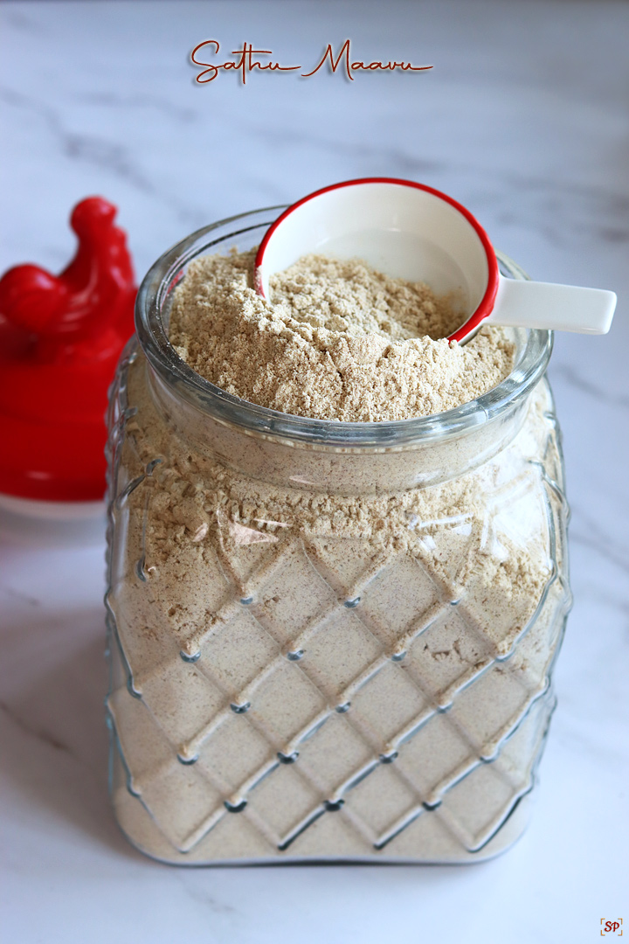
### What's the distance from my viewpoint to the white measuring cup at column 425, row 254? Use millimetres.
Around 493 millimetres.

### I need to know which is nearer the camera, the jar mouth or the spot at column 585, row 785.
That would be the jar mouth.

### Tell me whether the spot at column 553, row 780 is closer to the camera than the jar filled with flour. True or false?
False

